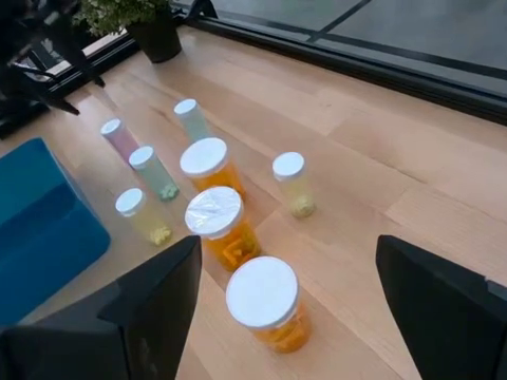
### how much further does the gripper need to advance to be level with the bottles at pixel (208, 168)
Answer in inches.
about 7.9 inches

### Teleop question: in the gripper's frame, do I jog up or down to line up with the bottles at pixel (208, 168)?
down

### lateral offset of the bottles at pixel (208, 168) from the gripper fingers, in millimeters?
60 millimeters left

